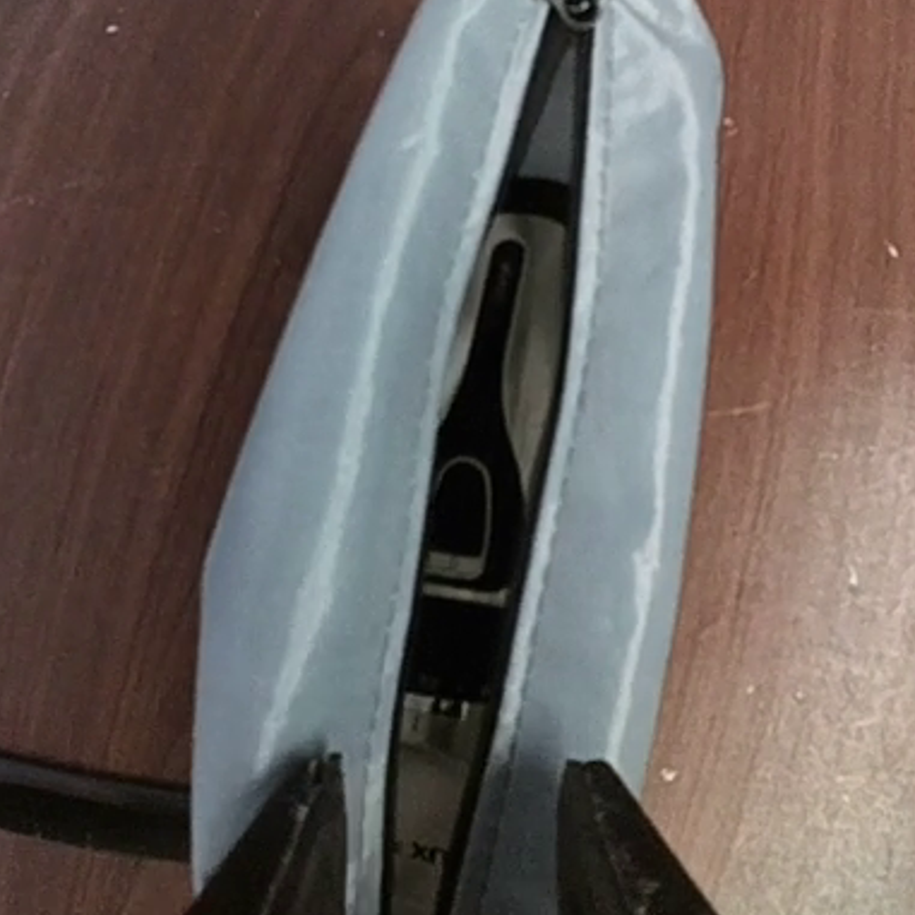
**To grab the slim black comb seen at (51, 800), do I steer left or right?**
left

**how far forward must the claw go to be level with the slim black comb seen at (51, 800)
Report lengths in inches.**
2.4

